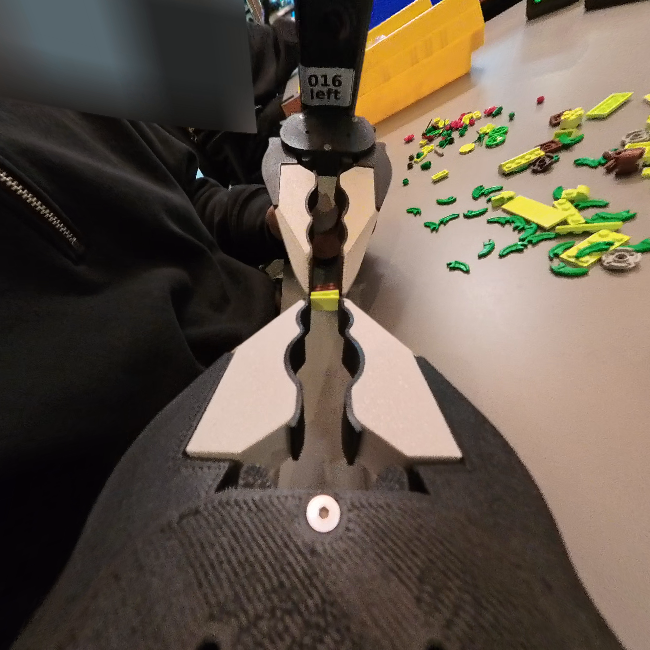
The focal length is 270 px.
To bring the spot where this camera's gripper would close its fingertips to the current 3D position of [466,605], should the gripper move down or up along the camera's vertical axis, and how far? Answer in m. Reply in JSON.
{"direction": "down", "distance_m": 0.056}

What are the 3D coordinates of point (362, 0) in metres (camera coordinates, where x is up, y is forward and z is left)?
(0.176, 0.148, -0.020)

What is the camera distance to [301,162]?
0.685 ft

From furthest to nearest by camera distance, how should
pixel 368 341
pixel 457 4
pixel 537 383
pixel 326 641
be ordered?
pixel 457 4
pixel 537 383
pixel 368 341
pixel 326 641

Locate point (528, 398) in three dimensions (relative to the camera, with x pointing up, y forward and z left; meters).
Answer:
(-0.038, 0.142, -0.106)

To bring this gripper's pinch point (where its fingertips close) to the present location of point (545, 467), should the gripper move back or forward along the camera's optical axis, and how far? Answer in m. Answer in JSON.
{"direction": "back", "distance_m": 0.029}

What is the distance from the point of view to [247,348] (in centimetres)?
9.7

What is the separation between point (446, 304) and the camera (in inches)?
7.88

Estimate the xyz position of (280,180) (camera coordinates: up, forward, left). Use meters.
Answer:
(0.100, 0.189, 0.031)

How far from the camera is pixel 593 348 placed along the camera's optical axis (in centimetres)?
14.3

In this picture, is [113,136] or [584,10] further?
[584,10]

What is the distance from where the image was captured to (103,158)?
0.22 meters

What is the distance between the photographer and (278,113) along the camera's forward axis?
32.92 inches

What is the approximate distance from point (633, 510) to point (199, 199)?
455 millimetres

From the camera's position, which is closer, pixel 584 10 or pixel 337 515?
pixel 337 515

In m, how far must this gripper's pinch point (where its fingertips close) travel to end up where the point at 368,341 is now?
0.06

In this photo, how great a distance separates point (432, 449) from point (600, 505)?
105 millimetres

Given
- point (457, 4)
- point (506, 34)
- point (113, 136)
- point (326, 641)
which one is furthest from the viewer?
point (506, 34)

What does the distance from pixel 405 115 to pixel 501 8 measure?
1.538 ft

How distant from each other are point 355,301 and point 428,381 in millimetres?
165

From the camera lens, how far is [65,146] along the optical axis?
194 millimetres

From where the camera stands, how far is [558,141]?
24.8 cm

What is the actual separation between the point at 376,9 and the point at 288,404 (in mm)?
999

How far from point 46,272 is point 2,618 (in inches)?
7.14

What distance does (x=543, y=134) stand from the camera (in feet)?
0.89

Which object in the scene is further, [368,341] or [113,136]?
[113,136]

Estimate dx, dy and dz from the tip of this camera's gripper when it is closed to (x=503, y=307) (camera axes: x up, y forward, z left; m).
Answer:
(-0.003, 0.027, -0.118)
